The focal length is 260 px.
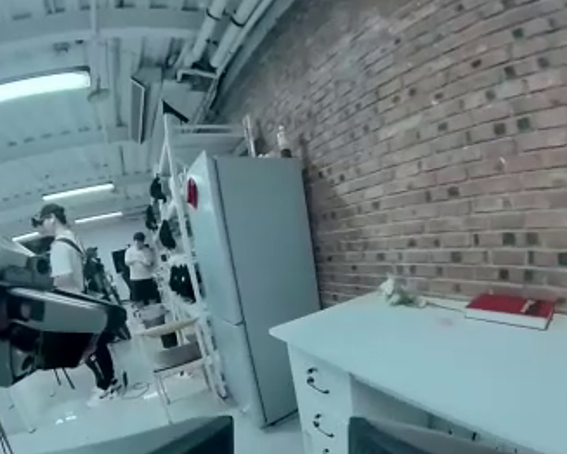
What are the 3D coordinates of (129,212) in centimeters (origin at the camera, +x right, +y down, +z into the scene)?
(-273.0, -36.0, 440.5)

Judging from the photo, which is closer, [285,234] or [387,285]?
[387,285]

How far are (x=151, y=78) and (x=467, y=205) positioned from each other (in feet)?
8.606

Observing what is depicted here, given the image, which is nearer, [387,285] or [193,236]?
[387,285]

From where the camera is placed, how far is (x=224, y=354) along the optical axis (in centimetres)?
146.7

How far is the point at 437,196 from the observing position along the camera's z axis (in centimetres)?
92.6

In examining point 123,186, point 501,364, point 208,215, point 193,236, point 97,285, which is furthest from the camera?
point 123,186

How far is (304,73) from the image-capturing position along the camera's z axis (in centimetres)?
151.4

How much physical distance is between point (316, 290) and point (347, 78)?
44.43 inches

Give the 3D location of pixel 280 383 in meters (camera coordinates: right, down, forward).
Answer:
(-0.023, 0.865, 1.282)

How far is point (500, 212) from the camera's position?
0.728 meters

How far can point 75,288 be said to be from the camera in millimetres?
1743

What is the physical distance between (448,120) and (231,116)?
2.011 m

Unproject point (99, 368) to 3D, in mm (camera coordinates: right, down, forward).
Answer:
(-1569, 1092, 1720)

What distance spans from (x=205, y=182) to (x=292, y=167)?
493mm

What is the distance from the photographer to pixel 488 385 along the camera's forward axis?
35.0cm

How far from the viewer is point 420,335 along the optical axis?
2.072 feet

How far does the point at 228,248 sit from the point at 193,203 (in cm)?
36.9

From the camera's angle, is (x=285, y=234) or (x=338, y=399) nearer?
(x=338, y=399)

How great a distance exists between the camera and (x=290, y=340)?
0.759 metres

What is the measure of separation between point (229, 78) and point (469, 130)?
7.250 feet

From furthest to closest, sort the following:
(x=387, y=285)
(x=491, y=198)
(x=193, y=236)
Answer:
(x=193, y=236), (x=387, y=285), (x=491, y=198)

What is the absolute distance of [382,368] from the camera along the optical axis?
499 mm
